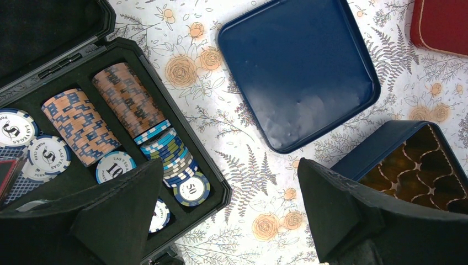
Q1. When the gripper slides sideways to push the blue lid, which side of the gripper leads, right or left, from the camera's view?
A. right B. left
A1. A

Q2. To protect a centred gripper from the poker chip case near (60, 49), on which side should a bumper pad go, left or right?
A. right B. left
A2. B

